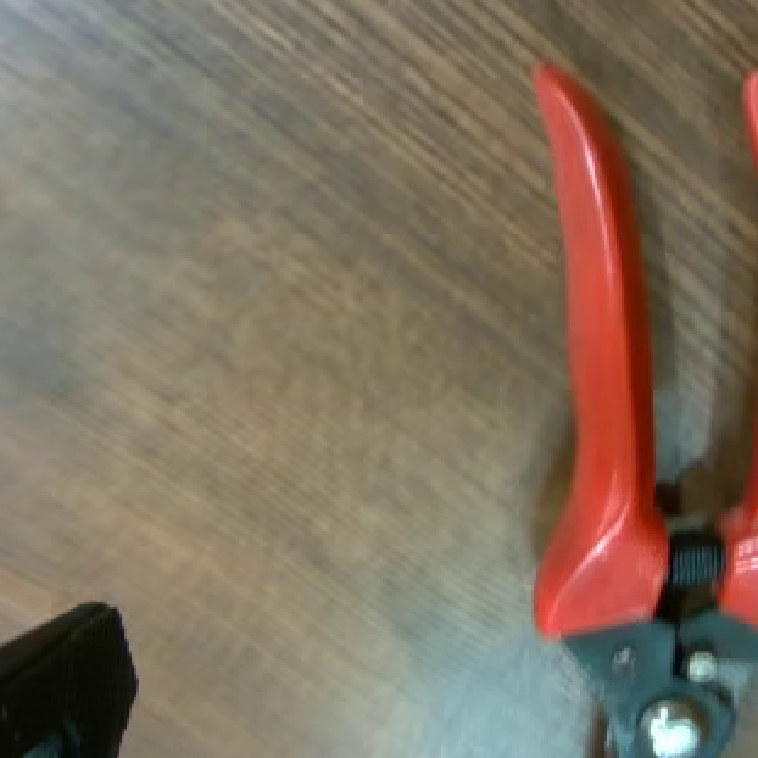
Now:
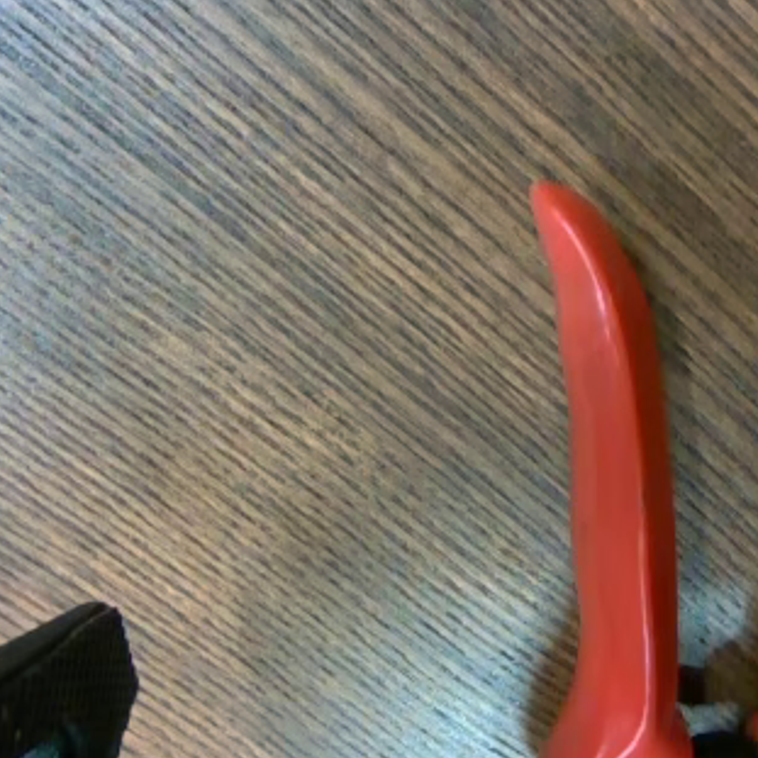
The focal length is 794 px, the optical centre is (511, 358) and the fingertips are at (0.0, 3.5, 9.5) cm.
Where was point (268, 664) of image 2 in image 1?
[322, 493]
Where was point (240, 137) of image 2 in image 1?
[284, 52]
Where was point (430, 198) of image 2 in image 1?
[438, 96]
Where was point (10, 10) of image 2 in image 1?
out of view
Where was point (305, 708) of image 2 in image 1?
[353, 530]
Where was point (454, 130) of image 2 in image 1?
[456, 39]
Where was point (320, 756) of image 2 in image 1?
[367, 572]
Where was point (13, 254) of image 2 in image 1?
[105, 158]
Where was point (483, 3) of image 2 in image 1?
out of view
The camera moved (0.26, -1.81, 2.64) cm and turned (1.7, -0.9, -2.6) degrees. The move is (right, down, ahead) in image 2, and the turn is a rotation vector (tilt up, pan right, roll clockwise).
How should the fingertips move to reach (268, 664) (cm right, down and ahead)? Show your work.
In image 1: (322, 493)
Lens distortion: small
With the camera's turn undone = (322, 493) rotated by (-1.7, 0.9, 2.6) degrees = (328, 508)
Parallax in y = 508 - 664 = -156 px
Pixels from centre = 508 - 358 = 150 px
Depth = (focal length × move down - pixels from centre × move ahead) / parallax = (794 × (-1.81) - 150 × 2.64) / (-156) = (-1437.14 - 396) / (-156) = -1833.14 / (-156) = 11.8 cm
Right of the camera = (x - centre x) × depth / focal length = (268 - 511) × 11.8 / 794 = -3.6 cm
Down from the camera = (y - centre y) × depth / focal length = (664 - 358) × 11.8 / 794 = 4.5 cm
Offset = (right, down, depth) - fingertips = (-3.6, 4.5, 11.8) - (0.0, 3.5, 9.5) = (-3.6, 1.0, 2.3) cm
Is that point where the fingertips would close? no
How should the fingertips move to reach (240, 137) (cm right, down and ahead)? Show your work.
In image 1: (284, 52)
Lens distortion: small
With the camera's turn undone = (284, 52) rotated by (-1.7, 0.9, 2.6) degrees = (313, 70)
Parallax in x = 313 - 240 = 73 px
Pixels from centre = 313 - 511 = -198 px
Depth = (focal length × move right - pixels from centre × move ahead) / parallax = (794 × 0.26 - (-198) × 2.64) / 73 = (206.44 - (-522.72)) / 73 = 729.16 / 73 = 10.0 cm
Right of the camera = (x - centre x) × depth / focal length = (240 - 511) × 10.0 / 794 = -3.4 cm
Down from the camera = (y - centre y) × depth / focal length = (137 - 358) × 10.0 / 794 = -2.8 cm
Offset = (right, down, depth) - fingertips = (-3.4, -2.8, 10.0) - (0.0, 3.5, 9.5) = (-3.4, -6.3, 0.5) cm
Is that point where the fingertips would close? no
